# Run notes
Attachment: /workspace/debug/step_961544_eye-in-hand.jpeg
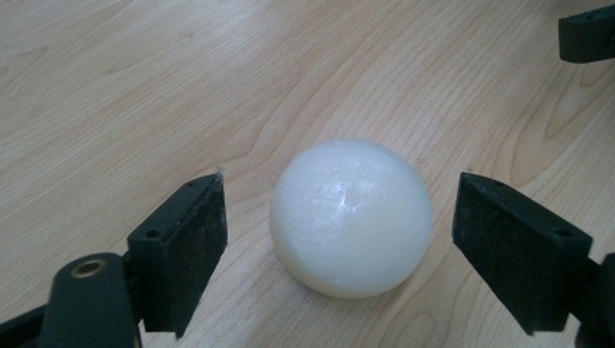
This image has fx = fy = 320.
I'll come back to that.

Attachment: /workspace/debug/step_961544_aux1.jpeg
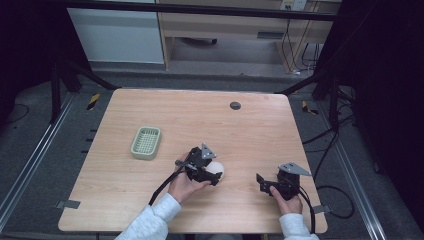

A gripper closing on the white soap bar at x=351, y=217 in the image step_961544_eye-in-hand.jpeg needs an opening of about 6 cm.
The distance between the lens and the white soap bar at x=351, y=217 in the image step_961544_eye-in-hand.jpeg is 12 cm.
